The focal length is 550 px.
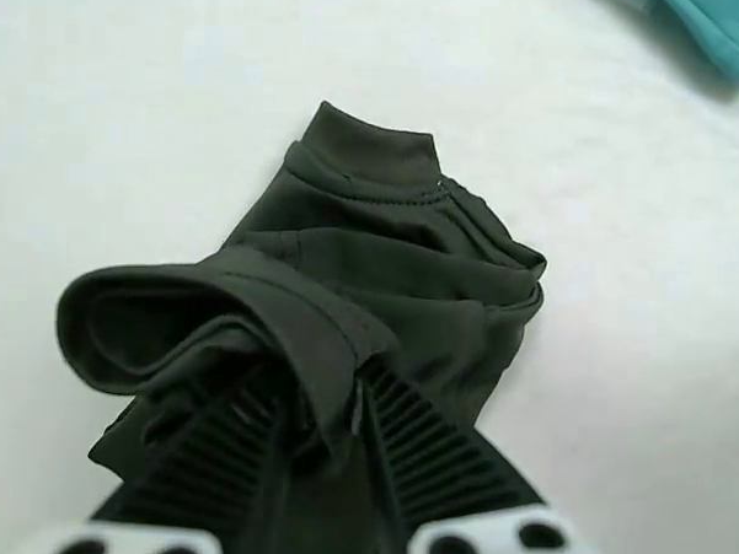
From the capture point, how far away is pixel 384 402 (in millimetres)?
109

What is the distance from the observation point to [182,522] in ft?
0.27

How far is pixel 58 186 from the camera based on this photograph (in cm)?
22.6

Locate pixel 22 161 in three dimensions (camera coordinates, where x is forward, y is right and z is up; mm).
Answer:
(227, -143, 47)

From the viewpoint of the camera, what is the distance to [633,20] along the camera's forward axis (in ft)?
0.64

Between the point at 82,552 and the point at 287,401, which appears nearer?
the point at 82,552

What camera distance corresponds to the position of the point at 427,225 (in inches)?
7.63

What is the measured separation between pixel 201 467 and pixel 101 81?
188mm

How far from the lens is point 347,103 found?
0.21 metres

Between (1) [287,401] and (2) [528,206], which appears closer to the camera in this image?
(1) [287,401]

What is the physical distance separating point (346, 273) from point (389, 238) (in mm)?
19

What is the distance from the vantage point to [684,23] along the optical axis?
0.632 ft

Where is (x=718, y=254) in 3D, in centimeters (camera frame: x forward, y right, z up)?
(19.7, 12.2, 0.8)

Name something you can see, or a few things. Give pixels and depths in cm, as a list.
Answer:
- dark green shirt [386, 246]: 19.1 cm

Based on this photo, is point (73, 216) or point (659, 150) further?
point (73, 216)

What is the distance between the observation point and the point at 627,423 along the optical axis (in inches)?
8.09

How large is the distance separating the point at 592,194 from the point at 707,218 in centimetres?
4.0

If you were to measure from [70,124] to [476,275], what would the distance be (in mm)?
172
